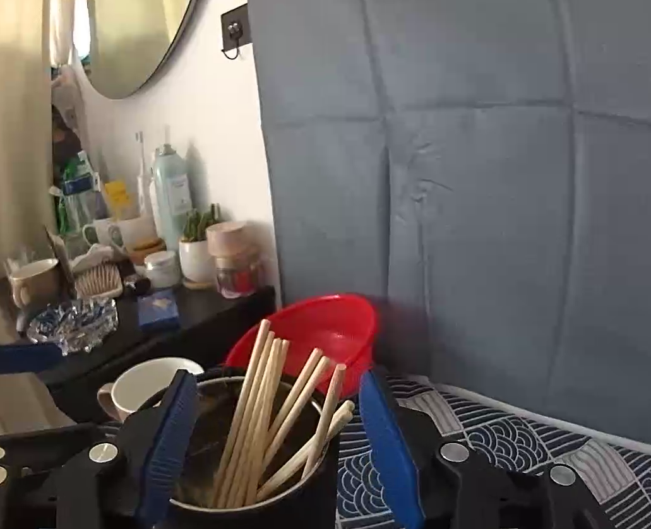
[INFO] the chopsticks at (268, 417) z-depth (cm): 19.9
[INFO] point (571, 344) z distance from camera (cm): 32.1
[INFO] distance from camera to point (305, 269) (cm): 52.4
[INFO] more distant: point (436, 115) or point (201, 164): point (201, 164)
